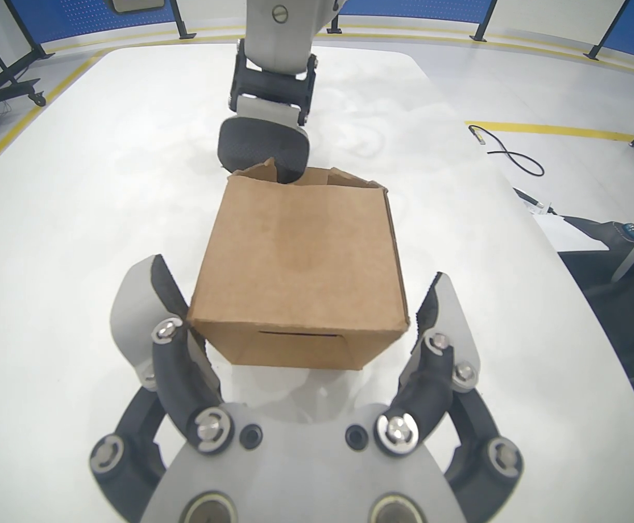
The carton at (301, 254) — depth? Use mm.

Its depth is about 103 mm.

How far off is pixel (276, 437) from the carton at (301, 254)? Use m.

Close to 0.06 m.

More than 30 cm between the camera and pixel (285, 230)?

No.

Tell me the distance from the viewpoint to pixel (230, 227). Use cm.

Approximately 11 cm.

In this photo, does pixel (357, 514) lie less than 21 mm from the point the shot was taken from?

No.

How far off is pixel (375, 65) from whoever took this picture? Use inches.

17 in, roughly.

